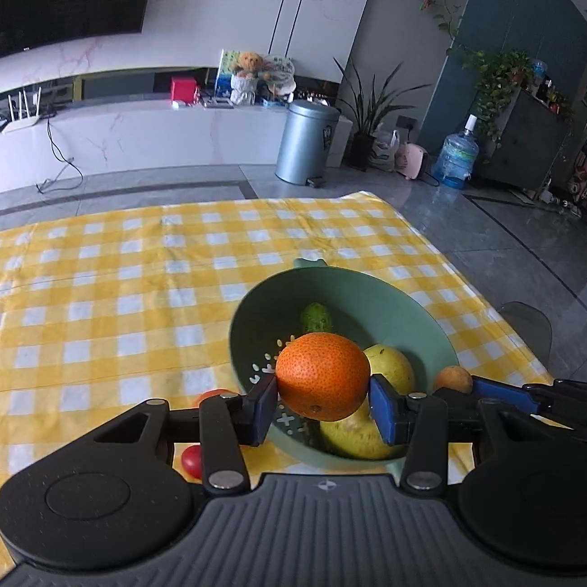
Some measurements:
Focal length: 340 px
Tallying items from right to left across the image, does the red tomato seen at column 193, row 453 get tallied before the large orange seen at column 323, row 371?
no
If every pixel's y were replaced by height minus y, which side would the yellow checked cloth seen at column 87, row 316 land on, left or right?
left
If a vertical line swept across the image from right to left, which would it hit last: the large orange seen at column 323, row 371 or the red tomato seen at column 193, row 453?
the red tomato
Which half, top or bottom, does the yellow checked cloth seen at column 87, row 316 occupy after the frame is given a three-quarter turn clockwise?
bottom
